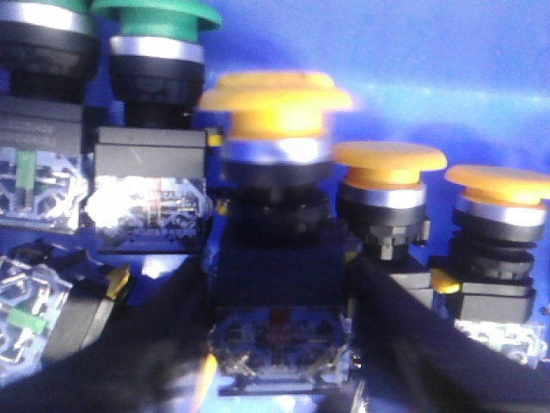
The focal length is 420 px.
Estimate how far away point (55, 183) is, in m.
0.124
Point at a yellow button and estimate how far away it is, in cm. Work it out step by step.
Position in the image: (381, 165)
Endpoints: (345, 164), (446, 164)
Apparent size = 446 - 345 = 101 px
Actual size ≈ 3.1 cm
Depth = focal length × actual size / apparent size = 420 × 3.1 / 101 = 12.9 cm
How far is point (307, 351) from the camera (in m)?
0.108
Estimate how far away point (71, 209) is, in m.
0.126
